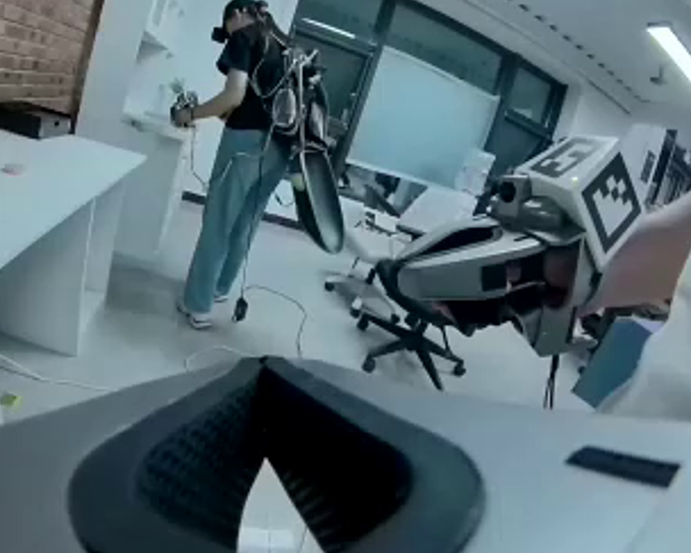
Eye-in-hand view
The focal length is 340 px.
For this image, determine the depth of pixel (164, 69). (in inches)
I'd say 73.9 inches.

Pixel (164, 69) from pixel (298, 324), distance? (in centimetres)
Estimated: 196.9 centimetres.

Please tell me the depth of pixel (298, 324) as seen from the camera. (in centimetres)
Roughly 193.5 centimetres from the viewpoint.

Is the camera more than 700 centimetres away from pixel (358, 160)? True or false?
false

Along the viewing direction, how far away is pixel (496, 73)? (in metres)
The camera is 3.492 metres from pixel (496, 73).

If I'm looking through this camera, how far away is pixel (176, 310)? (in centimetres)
155.7 centimetres or so.

